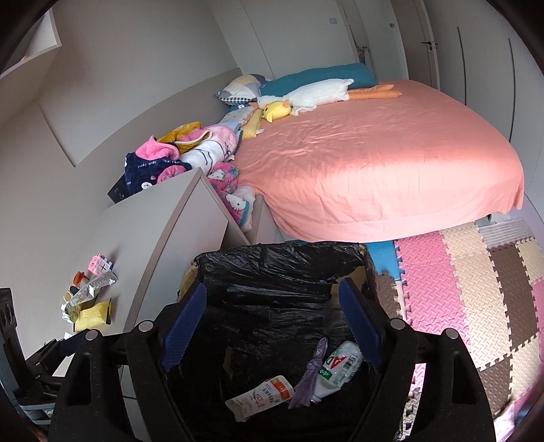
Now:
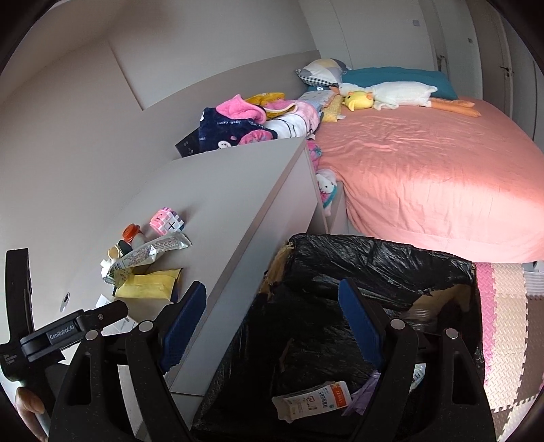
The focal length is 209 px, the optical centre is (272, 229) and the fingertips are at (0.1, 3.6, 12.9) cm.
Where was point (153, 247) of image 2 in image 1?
[90, 286]
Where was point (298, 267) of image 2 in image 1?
[210, 282]
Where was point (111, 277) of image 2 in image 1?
[67, 314]
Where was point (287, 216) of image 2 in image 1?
[193, 240]
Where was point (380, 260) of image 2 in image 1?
[270, 262]
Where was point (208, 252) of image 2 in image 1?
[128, 282]
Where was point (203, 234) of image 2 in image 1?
[124, 269]
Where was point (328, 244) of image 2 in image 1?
[223, 258]
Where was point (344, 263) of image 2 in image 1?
[243, 271]
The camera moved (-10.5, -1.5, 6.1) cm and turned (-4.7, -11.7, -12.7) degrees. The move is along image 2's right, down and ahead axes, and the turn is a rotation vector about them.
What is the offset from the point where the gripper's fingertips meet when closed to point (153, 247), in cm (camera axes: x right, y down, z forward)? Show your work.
Same point in image 1: (90, 286)
Lens distortion: too large to triangulate
Depth: about 24.9 cm
Right of the camera: about -16.1 cm
Down from the camera: about 2.4 cm
Offset = (right, down, depth) - fingertips = (-16.1, 2.4, 24.9) - (0.1, 3.6, 12.9) = (-16.2, -1.2, 12.0) cm
If I closed now, would that point be between the fingertips? no
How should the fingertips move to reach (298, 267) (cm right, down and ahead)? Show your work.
Same point in image 1: (210, 282)
Lens distortion: too large to triangulate
Depth: about 36.4 cm
Right of the camera: about 4.6 cm
Down from the camera: about 6.8 cm
Offset = (right, down, depth) - fingertips = (4.6, 6.8, 36.4) - (0.1, 3.6, 12.9) = (4.5, 3.2, 23.5) cm
If I closed now, would that point be between the fingertips? no
